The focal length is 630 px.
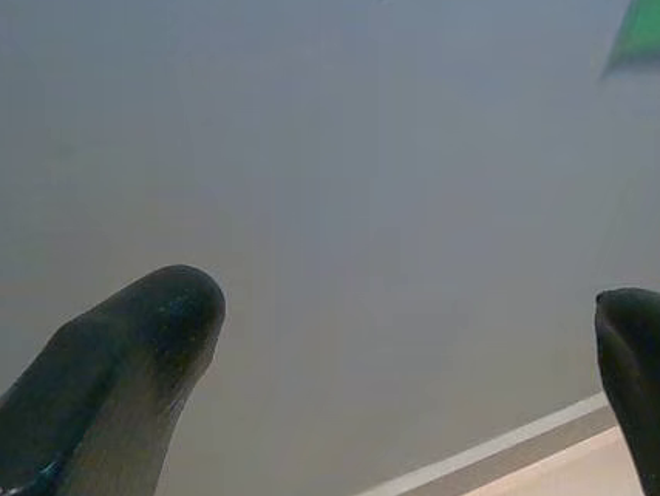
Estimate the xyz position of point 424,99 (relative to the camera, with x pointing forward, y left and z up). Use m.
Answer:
(0.390, -0.059, 0.092)

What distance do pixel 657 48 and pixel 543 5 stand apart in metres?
0.12

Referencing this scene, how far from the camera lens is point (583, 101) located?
0.45 meters

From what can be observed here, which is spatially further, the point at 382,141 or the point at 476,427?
the point at 476,427

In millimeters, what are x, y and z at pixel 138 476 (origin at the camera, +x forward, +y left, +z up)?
(76, 23, -27)

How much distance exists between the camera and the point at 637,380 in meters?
0.09

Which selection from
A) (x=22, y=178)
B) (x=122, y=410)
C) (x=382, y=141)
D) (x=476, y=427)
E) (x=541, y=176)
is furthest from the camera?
(x=476, y=427)

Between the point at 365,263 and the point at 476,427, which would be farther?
the point at 476,427

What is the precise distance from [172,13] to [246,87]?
0.06m

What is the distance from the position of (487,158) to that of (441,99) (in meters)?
0.07

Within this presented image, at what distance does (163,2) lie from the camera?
0.29 m

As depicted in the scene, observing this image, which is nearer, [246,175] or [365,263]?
[246,175]

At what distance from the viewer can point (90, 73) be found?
304 mm

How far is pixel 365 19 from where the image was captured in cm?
33.8

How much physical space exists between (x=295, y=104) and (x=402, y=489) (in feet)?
2.02

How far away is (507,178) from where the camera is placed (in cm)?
47.2

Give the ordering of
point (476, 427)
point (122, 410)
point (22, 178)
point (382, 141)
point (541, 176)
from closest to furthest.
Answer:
point (122, 410) < point (22, 178) < point (382, 141) < point (541, 176) < point (476, 427)

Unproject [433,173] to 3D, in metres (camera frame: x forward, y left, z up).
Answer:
(0.439, -0.073, 0.051)

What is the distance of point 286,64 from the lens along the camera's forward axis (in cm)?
33.9

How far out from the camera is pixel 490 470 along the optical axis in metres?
0.87

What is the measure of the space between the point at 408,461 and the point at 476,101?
1.742ft

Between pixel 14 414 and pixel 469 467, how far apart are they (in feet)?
2.83

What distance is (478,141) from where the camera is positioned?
43.3cm
